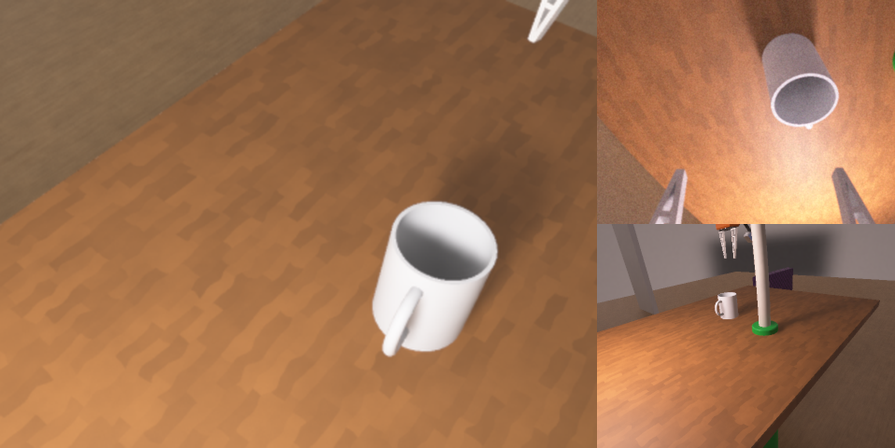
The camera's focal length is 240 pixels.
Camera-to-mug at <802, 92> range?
about 32.1 centimetres

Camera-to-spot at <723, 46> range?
about 30.7 centimetres

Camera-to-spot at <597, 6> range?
about 24.6 centimetres

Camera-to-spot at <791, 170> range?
about 51.8 centimetres

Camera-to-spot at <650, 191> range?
about 190.8 centimetres

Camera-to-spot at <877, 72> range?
about 34.2 centimetres

